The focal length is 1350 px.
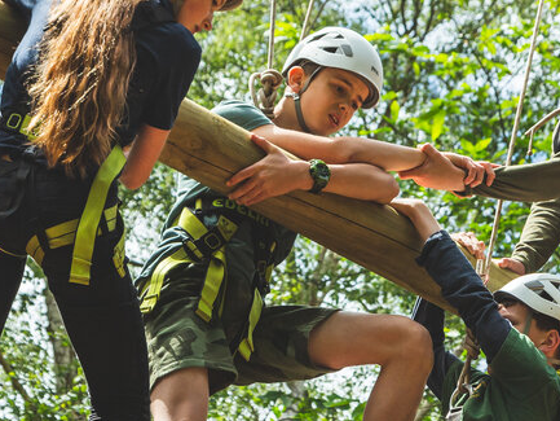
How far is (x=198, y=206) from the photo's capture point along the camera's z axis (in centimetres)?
418

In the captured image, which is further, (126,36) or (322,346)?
(322,346)

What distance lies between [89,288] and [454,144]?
1009 centimetres

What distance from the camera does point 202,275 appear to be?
403 cm

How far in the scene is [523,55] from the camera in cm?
1380

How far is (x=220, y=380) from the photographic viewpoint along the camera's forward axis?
4000mm

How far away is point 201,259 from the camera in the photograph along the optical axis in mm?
4059

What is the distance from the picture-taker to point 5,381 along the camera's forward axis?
12.5 metres

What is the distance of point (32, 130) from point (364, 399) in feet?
31.6

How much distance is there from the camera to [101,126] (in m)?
3.29

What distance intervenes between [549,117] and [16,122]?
2.21 m

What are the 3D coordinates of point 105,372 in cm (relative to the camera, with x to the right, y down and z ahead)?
(-43, 40, 341)

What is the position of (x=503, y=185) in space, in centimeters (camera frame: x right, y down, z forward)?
(73, -8, 443)

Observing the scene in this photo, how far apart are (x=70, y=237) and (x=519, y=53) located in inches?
422

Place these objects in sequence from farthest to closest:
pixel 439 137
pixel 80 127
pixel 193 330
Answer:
1. pixel 439 137
2. pixel 193 330
3. pixel 80 127

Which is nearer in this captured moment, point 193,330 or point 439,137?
point 193,330

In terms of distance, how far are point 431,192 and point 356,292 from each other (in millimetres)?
1196

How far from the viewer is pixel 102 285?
3.33 metres

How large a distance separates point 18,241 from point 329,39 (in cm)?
153

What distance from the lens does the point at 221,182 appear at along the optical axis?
13.3ft

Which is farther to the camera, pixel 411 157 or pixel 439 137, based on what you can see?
pixel 439 137

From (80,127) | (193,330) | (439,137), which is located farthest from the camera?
(439,137)

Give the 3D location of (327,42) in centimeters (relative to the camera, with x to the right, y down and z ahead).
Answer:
(16, -54, 441)
